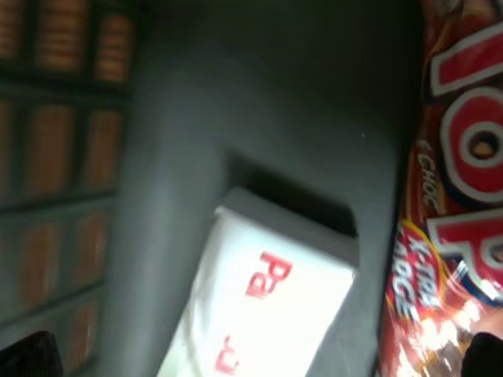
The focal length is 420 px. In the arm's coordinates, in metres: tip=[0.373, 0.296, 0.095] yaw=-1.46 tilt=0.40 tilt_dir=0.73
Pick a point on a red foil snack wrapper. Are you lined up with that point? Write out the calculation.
Red foil snack wrapper: pixel (477, 168)
Where the gripper would land: (292, 286)
Offset right in the picture: about 0.056 m
Offset up in the picture: about 0.041 m
Picture right, in the arm's axes = (cos(yaw), sin(yaw)) = (cos(-1.46), sin(-1.46)) = (0.111, -0.994)
Picture up, in the arm's axes = (-sin(yaw), cos(yaw)) = (0.994, 0.111)
Move = offset right * picture right + offset up * picture up = 0.056 * (0.111, -0.994) + 0.041 * (0.994, 0.111) = (0.047, -0.051) m
Goal = tip + move = (0.373, 0.296) + (0.047, -0.051) = (0.420, 0.245) m
Distance to move = sqrt(0.047^2 + (-0.051)^2) = 0.069 m
Lined up (within 0.02 m)? 0.069 >= 0.02, so no
